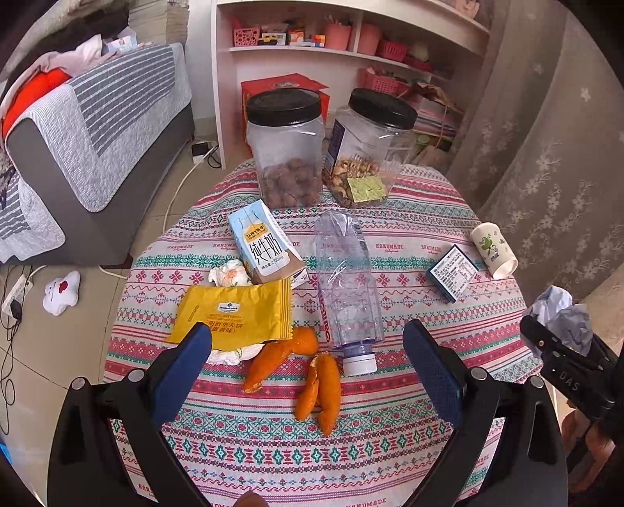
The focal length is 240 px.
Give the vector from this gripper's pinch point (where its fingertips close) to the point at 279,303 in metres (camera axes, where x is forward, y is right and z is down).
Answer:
(0.084, -0.025, 0.007)

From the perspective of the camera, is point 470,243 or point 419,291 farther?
point 470,243

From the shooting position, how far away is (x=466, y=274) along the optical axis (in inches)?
11.14

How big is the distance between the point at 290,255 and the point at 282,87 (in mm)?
770

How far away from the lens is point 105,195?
1.296 ft

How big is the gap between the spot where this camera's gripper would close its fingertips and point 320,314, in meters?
0.131

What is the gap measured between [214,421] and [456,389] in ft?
0.701

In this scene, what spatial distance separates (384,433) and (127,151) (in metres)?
0.764

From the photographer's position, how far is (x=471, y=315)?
266 millimetres

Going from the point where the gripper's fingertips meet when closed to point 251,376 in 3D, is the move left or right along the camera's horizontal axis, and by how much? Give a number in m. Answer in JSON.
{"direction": "left", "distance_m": 0.051}

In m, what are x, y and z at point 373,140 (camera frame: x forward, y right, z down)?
(0.260, 0.080, -0.144)

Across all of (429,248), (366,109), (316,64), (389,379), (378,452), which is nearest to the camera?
(378,452)

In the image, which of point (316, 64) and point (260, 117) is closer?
point (260, 117)

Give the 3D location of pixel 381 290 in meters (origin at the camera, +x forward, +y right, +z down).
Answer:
(0.279, 0.090, 0.040)

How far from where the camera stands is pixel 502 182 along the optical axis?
461 mm

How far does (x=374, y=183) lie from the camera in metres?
0.346

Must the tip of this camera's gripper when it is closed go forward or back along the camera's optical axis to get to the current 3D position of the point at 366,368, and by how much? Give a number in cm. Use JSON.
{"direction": "forward", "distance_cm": 6.4}

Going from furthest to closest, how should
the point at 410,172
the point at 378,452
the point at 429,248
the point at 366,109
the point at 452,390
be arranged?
the point at 410,172, the point at 429,248, the point at 366,109, the point at 378,452, the point at 452,390

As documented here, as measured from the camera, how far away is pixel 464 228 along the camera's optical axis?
36.0 cm

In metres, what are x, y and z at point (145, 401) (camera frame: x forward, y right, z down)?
(0.055, -0.053, 0.047)

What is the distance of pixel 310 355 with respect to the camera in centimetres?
23.1

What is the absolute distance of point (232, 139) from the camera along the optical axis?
849 mm

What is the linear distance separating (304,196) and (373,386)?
258 mm

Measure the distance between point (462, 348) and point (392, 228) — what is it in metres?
0.193

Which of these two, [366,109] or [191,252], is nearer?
[366,109]

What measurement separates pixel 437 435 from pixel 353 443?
3.92 inches

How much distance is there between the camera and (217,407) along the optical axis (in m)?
0.186
